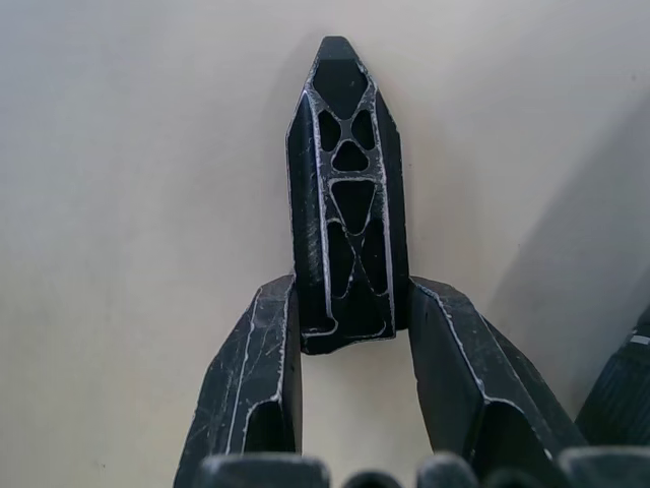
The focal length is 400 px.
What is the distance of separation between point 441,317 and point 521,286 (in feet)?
0.14

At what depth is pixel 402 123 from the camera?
10.3 cm

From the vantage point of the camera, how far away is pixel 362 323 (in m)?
0.09

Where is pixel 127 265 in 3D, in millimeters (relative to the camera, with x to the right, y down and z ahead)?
(-55, 6, 109)

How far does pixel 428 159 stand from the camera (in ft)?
0.34

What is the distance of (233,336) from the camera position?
0.07 m

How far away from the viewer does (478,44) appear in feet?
0.33

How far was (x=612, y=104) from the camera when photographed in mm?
100

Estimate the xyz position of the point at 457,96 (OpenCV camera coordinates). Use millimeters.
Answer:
(34, -38, 102)

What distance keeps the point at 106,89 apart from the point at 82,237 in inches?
1.59

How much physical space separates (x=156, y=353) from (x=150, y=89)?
0.07 metres

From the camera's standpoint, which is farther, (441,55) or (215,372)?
(441,55)

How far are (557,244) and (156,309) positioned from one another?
108mm

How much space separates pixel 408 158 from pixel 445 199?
0.01 m

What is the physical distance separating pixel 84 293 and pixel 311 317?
2.61 inches

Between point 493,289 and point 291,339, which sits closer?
point 291,339

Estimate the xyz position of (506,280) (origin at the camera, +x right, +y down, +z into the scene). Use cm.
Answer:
(4.7, 1.0, 10.5)

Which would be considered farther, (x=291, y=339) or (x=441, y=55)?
(x=441, y=55)

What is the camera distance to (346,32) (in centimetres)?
10.2

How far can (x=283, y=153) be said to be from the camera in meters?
0.10

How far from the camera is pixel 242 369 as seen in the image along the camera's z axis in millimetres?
65
